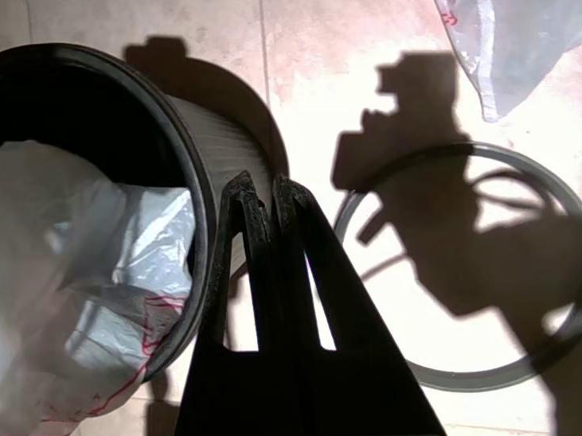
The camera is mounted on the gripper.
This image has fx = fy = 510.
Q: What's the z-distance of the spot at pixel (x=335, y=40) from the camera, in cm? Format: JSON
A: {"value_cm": 54.1}
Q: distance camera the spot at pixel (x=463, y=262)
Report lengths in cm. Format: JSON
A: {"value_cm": 54.5}
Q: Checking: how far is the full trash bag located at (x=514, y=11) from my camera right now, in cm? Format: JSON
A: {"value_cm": 45.8}
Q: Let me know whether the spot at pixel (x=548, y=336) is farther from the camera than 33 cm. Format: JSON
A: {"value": true}
